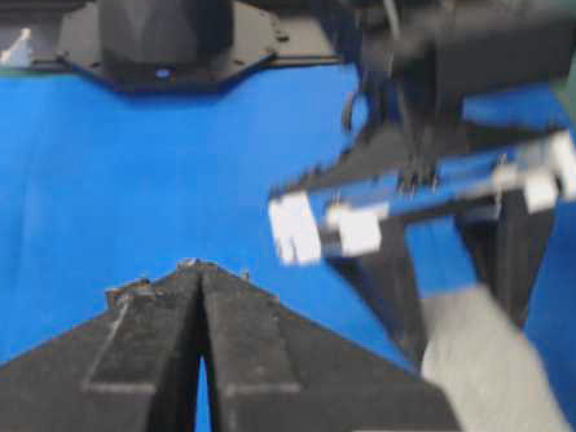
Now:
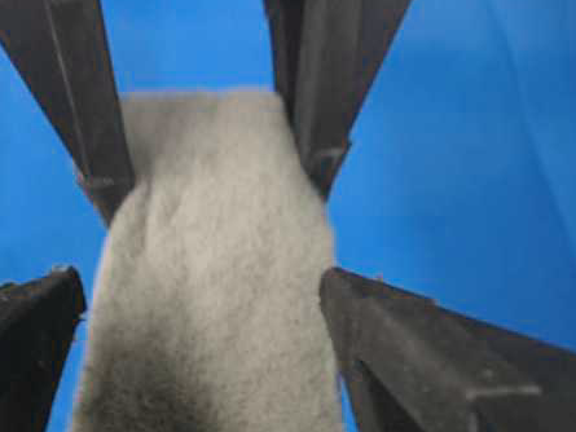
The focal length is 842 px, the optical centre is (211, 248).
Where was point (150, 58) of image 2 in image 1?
[165, 219]
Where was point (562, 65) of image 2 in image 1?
hidden
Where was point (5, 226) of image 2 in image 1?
[49, 319]
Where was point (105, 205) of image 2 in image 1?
moved
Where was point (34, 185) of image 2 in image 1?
[72, 294]
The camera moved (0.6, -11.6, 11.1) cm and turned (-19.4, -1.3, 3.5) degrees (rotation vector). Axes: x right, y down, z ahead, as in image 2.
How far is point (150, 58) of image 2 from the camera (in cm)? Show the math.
In image 1: (165, 219)
Lens distortion: small
Without the rotation = (165, 219) rotated by (19.4, 1.3, -3.5) degrees = (171, -79)
Parallax in y = -79 - 58 = -137 px
Pixels from centre = -79 - 248 = -327 px
Depth = (focal length * move down - pixels from centre * move ahead) / parallax = (842 * (-11.6) - (-327) * 11.1) / (-137) = (-9767.2 - (-3629.7)) / (-137) = -6137.5 / (-137) = 44.8 cm
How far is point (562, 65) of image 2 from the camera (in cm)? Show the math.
In image 1: hidden, so can't triangulate
Depth by eye ~ 43.6 cm
